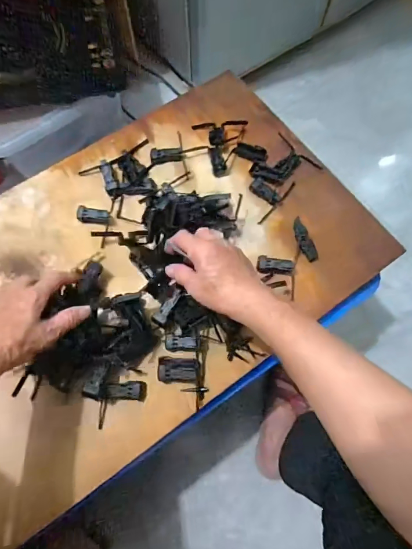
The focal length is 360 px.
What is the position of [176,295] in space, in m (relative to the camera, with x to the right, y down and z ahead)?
(-0.036, 0.025, 0.442)

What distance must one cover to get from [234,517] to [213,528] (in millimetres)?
43

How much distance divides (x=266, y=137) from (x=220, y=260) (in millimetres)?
268

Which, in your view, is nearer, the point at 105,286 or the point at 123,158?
the point at 105,286

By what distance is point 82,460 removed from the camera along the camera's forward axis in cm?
40.7

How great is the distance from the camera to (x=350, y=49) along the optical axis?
89.3cm

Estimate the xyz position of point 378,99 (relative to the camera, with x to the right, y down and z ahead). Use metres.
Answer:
(0.435, -0.440, 0.912)

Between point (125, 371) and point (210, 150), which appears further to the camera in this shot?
point (210, 150)

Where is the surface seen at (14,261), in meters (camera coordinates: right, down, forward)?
(-0.251, -0.017, 0.475)

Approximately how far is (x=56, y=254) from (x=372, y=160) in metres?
0.845

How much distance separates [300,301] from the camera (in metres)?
0.465

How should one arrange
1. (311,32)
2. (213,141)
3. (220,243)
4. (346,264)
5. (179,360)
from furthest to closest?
(311,32)
(213,141)
(346,264)
(179,360)
(220,243)

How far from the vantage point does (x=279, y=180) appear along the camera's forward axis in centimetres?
51.1

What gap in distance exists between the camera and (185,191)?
0.518 metres

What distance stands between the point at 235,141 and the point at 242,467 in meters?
0.587

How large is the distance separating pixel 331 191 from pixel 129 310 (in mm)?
322

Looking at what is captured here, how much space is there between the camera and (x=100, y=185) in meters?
0.527

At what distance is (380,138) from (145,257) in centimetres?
78.2

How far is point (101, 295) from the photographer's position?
1.476ft

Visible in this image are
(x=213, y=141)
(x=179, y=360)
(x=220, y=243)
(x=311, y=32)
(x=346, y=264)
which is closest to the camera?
(x=220, y=243)

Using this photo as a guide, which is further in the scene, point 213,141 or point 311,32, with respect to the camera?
point 311,32

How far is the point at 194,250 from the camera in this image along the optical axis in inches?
14.98

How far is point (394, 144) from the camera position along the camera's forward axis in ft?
3.021
